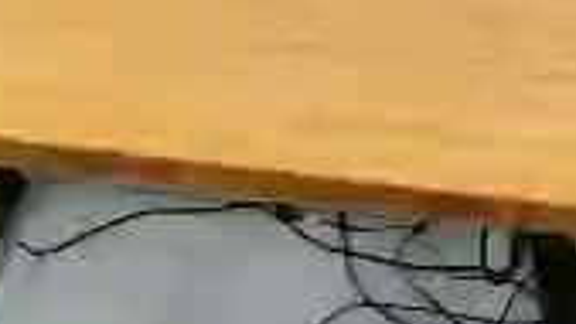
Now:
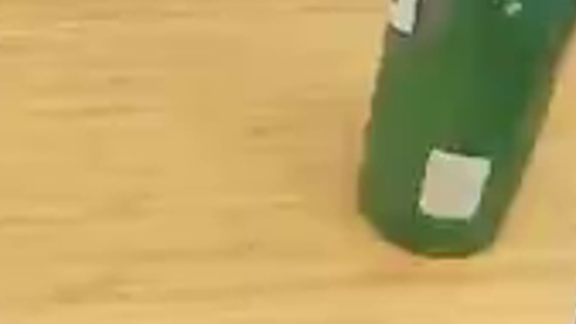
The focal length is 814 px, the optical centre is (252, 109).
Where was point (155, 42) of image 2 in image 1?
out of view
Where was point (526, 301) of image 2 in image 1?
out of view
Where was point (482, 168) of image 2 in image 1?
out of view
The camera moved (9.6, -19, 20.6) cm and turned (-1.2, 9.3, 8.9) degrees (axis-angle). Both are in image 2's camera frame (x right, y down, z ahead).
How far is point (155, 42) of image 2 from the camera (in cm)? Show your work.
In image 1: out of view, so can't triangulate
Estimated depth ≈ 47.6 cm
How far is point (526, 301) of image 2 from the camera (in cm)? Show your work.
In image 1: out of view, so can't triangulate
Estimated depth ≈ 34.7 cm
